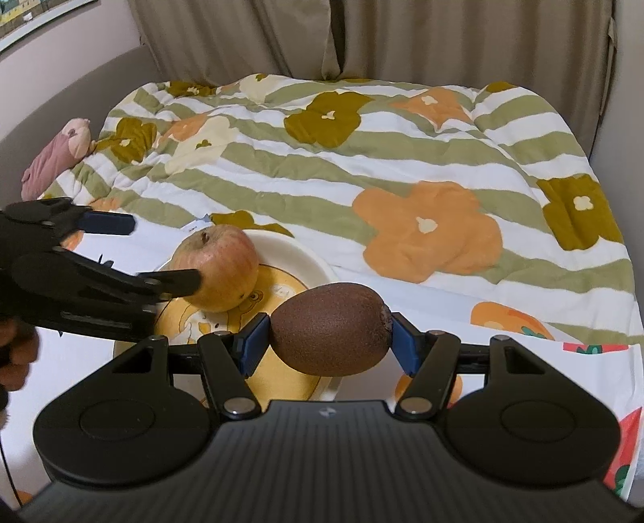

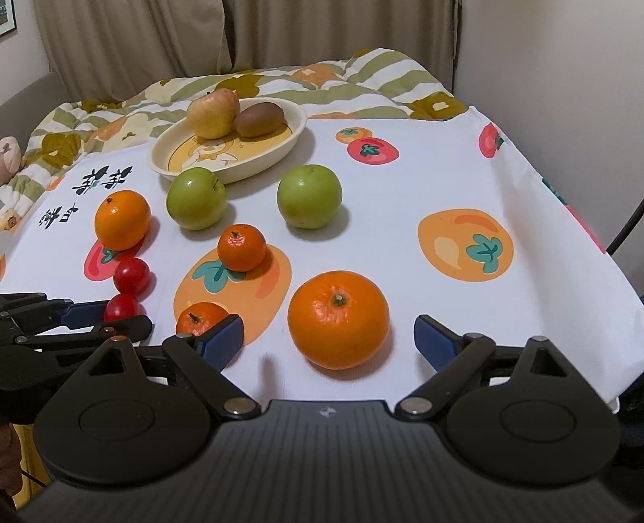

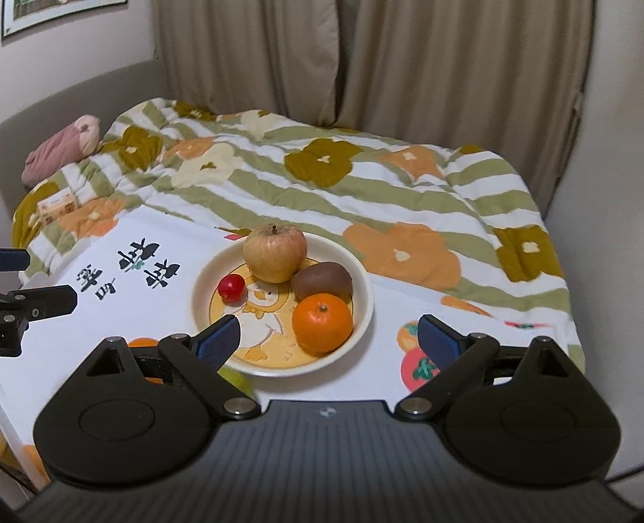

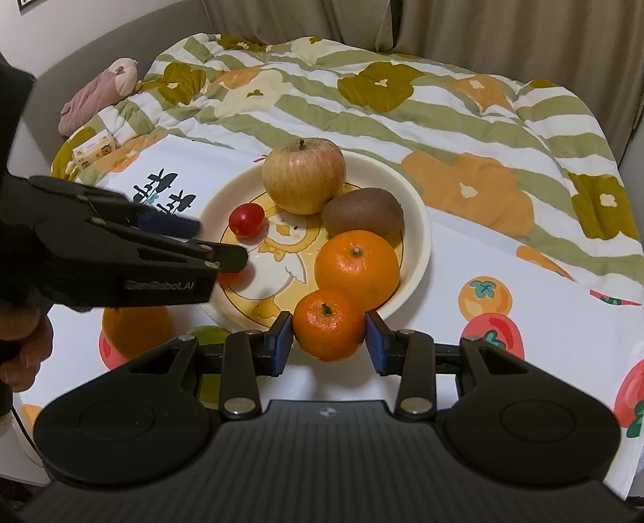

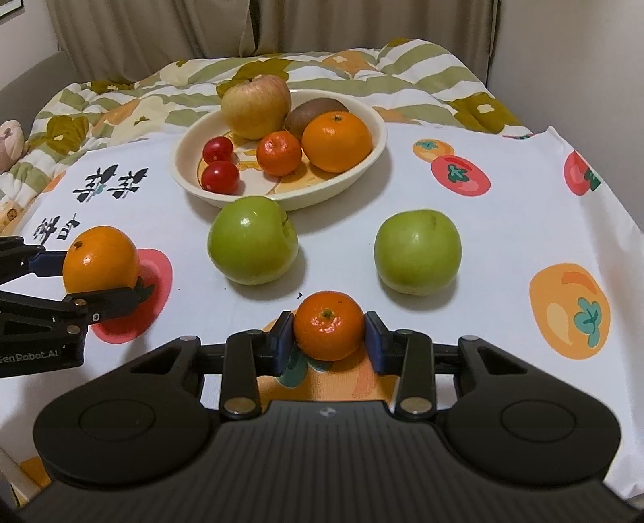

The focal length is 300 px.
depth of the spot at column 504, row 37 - 0.845 metres
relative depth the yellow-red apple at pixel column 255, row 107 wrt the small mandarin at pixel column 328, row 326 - 0.129 metres
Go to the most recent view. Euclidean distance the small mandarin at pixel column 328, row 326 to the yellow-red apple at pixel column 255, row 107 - 0.221 metres
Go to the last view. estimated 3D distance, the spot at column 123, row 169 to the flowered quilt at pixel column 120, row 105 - 0.988 metres
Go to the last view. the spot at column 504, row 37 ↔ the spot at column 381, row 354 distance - 1.379 metres
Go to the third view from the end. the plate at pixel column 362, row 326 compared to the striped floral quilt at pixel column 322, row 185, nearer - the plate
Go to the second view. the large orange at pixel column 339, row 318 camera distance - 0.119 metres
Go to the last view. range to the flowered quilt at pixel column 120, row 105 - 0.918 metres
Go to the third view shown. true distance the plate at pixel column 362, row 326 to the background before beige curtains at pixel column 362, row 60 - 1.126 metres
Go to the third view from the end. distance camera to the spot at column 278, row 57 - 1.160 metres
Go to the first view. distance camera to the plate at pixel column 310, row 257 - 0.235 metres
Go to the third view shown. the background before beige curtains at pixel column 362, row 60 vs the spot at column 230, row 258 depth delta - 0.676 metres
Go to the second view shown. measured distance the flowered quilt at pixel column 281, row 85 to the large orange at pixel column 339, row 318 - 0.909 metres
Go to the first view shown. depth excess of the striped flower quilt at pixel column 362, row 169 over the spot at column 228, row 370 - 0.571 metres
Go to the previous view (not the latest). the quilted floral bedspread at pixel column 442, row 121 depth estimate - 0.622 metres
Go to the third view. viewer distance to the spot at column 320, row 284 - 0.315 metres
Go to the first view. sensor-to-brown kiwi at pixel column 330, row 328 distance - 0.119 metres
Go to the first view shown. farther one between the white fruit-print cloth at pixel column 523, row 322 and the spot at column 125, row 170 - the spot at column 125, row 170
